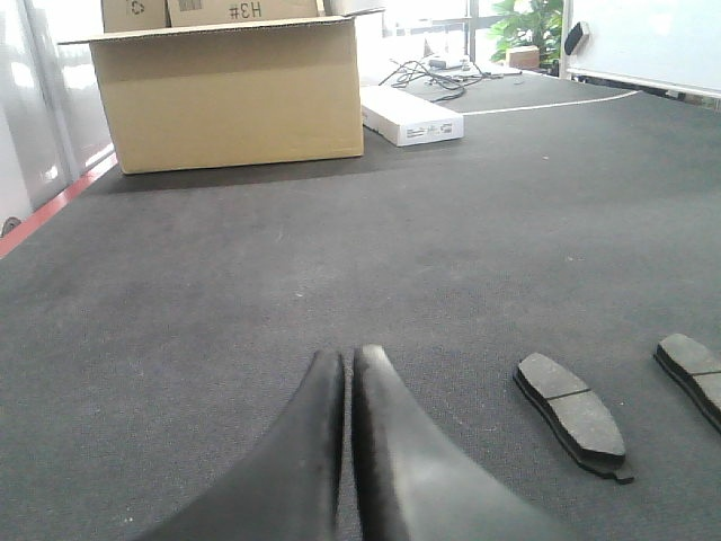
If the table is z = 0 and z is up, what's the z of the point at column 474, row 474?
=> Its height is 0.197 metres.
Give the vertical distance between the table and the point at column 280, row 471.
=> Its height is 0.198 metres.
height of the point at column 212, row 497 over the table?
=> It's 0.200 metres up.
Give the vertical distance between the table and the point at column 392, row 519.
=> Its height is 0.199 metres.
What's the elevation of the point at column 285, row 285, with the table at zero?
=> It's 0.000 metres up.
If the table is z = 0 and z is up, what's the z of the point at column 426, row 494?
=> It's 0.199 metres up.
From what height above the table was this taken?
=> It's 0.255 metres up.
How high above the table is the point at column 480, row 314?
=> Its height is 0.000 metres.
